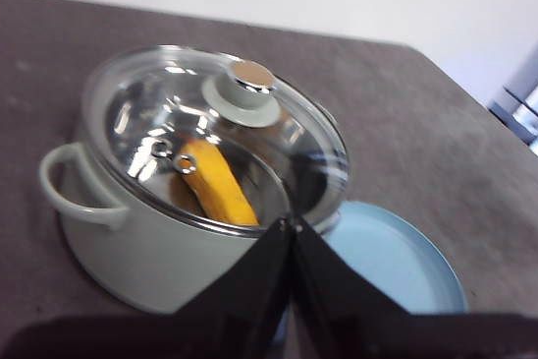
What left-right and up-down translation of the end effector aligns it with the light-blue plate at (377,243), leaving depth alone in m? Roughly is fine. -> Go 0.11 meters right and 0.24 meters down.
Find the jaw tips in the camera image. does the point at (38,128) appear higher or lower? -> The point at (38,128) is higher in the camera image.
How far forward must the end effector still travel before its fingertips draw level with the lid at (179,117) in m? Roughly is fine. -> About 0.32 meters along the axis.
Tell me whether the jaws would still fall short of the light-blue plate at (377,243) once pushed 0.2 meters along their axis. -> Yep
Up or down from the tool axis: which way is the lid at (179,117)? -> The gripper should go down.
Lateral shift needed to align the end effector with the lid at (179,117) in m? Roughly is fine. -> Close to 0.11 meters left.
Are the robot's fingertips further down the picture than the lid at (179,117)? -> Yep.
